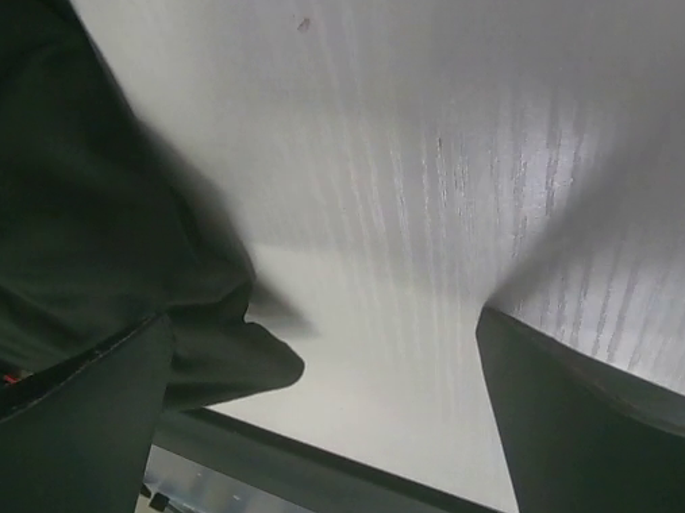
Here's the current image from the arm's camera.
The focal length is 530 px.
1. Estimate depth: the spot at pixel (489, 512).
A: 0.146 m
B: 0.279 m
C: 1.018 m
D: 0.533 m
B
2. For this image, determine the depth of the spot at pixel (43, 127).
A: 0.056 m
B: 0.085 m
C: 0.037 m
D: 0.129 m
D
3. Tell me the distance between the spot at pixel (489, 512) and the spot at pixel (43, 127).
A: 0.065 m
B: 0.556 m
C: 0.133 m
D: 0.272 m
D
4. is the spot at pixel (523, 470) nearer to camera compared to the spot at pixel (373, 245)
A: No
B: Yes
B
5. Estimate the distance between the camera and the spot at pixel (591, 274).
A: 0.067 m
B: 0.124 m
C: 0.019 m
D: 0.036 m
B
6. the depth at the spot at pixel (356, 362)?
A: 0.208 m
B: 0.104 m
A
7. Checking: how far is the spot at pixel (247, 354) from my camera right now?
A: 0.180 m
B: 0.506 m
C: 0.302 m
A
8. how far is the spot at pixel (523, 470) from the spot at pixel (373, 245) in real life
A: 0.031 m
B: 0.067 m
B
